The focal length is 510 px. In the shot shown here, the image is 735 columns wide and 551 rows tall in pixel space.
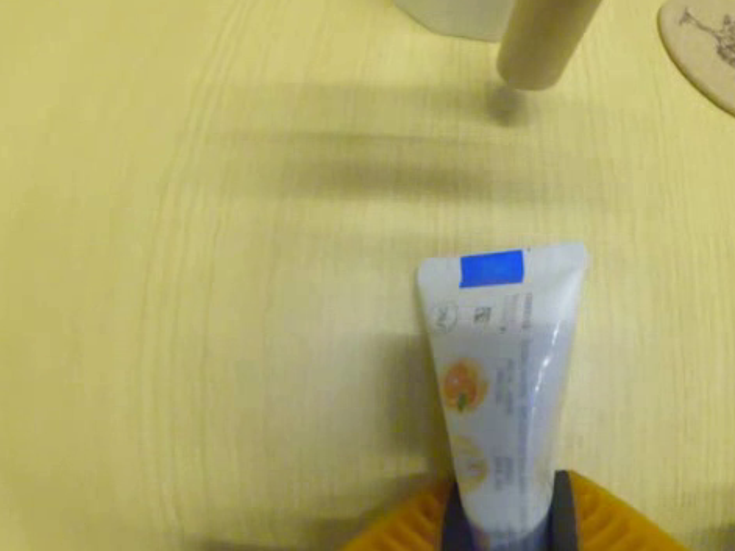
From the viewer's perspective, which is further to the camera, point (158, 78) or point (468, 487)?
point (158, 78)

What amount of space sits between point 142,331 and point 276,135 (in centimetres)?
8.9

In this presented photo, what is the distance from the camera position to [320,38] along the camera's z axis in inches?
7.15

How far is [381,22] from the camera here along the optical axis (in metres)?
0.18

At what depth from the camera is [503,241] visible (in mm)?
157

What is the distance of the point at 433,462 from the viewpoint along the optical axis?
144 millimetres

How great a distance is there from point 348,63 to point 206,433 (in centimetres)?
15.6

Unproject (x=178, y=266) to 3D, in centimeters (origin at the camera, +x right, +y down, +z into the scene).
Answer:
(-6.6, -0.4, 16.3)

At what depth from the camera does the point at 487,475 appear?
0.370ft

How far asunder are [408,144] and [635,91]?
9.9cm

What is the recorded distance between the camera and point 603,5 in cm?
18.1

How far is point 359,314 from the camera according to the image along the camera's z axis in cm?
15.6

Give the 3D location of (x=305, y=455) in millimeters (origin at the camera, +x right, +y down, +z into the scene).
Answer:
(-22, 62, 147)

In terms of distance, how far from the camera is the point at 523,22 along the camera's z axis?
11.9 centimetres

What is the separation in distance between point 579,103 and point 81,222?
199mm

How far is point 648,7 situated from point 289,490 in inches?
10.91

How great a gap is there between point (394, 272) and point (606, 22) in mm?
160

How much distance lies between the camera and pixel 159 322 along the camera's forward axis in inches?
6.28

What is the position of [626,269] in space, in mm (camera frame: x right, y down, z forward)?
(87, -3, 153)

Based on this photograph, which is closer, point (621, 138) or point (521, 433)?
point (521, 433)

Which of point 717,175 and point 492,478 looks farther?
point 717,175
